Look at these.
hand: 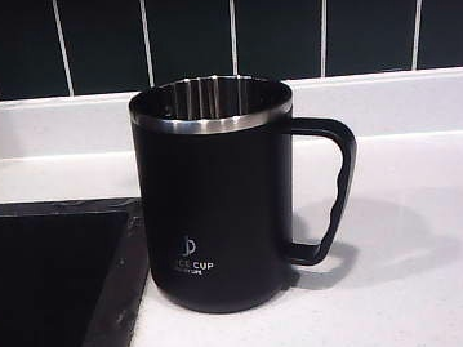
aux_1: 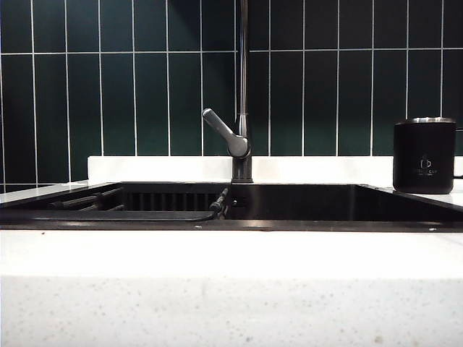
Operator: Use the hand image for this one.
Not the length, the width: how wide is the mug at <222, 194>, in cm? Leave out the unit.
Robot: 10.8
